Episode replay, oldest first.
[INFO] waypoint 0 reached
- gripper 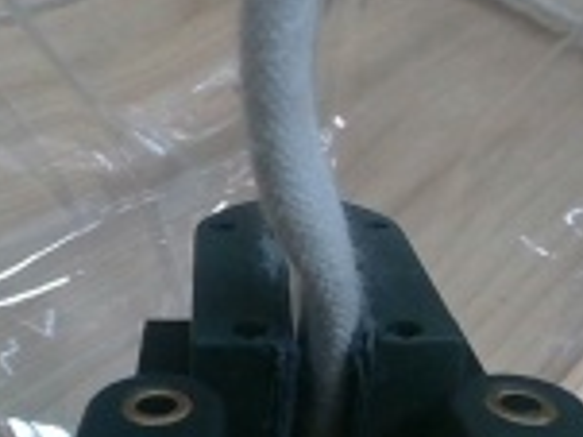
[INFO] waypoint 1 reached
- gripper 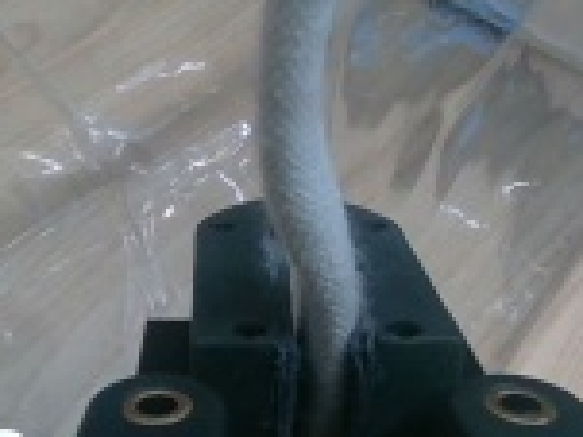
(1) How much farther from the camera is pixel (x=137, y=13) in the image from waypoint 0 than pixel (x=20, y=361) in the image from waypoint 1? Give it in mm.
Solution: 101
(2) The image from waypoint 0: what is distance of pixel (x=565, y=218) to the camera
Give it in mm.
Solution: 234
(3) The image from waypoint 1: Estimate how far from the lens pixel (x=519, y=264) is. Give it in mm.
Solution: 221
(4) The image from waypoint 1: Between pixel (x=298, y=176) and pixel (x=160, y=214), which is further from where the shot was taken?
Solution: pixel (x=160, y=214)
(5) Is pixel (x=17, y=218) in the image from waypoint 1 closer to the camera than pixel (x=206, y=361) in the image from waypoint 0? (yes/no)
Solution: No.
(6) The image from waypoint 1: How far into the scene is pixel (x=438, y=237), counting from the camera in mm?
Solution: 223
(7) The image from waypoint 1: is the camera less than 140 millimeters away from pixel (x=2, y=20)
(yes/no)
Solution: No.
